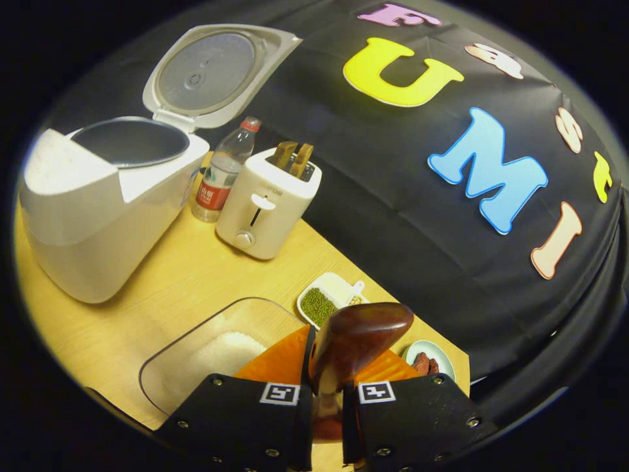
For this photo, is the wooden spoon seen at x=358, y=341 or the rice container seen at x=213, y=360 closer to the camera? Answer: Should be the wooden spoon.
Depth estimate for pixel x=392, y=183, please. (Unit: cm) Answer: Looks like 51.7 centimeters.
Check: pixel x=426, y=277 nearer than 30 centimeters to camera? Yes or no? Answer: No.
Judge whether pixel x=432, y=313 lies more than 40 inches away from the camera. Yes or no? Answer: No.
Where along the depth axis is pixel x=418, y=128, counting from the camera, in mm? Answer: Close to 442 millimeters.
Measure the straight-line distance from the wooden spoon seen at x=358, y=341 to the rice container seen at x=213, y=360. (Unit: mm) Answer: I'd say 223 millimeters.
